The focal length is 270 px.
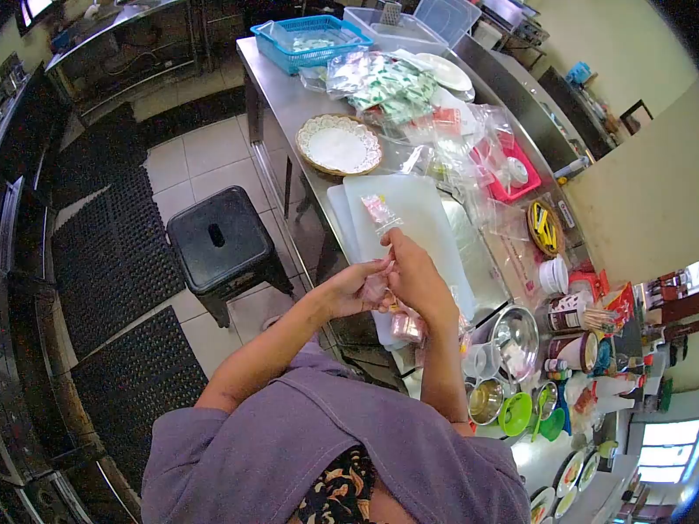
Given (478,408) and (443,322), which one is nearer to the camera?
(443,322)

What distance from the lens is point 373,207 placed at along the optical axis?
0.533 meters

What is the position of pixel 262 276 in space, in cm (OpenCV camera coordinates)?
(-28.0, 4.5, 84.5)

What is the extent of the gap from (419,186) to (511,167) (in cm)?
39.3

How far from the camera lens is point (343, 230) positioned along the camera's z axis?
53.6 cm

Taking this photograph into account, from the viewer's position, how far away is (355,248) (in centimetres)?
52.5

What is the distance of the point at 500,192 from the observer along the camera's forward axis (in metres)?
0.670

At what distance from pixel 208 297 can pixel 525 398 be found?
0.988 m

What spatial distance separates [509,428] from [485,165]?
2.288 feet

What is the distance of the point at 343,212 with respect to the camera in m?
0.540

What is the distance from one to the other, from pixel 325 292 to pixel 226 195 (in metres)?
0.658

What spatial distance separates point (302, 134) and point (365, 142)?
0.156 metres

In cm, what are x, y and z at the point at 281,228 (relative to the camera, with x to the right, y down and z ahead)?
(-35.0, -17.3, 136.1)

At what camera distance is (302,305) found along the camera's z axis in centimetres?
35.4

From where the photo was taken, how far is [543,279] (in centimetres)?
64.6

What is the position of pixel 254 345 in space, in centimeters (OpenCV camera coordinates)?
(-12.3, 10.8, 32.3)

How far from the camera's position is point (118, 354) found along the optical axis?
1020 mm

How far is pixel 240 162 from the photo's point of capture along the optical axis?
5.209 ft

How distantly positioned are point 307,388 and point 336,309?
0.440 feet
